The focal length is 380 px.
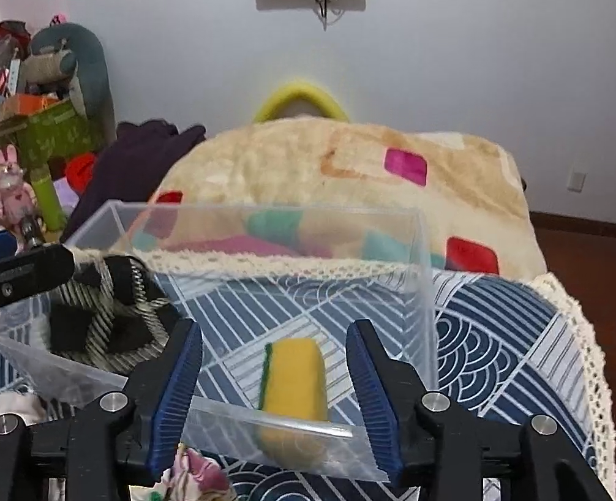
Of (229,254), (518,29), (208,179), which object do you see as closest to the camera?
(229,254)

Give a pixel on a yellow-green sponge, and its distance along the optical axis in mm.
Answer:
(291, 392), 181 mm

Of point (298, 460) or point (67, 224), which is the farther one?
point (67, 224)

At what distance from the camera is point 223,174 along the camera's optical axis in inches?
26.73

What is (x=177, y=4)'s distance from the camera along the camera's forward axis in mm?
1234

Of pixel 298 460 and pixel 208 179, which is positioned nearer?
pixel 298 460

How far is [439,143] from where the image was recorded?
0.73 metres

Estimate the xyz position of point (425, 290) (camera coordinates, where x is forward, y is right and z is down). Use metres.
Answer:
(0.192, 0.062, 0.021)

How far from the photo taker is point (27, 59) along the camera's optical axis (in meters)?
1.25

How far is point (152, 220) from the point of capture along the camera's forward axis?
0.29 metres

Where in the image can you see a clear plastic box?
[422,272]

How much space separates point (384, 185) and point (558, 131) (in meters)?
1.21

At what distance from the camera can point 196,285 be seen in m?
0.31

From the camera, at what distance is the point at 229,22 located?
4.163 feet

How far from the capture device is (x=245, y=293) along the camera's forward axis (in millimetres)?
301

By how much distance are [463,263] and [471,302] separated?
0.27 metres

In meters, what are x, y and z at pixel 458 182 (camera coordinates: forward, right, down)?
(0.669, 0.287, -0.124)

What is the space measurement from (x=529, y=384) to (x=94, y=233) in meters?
0.33

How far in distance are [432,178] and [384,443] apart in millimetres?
656
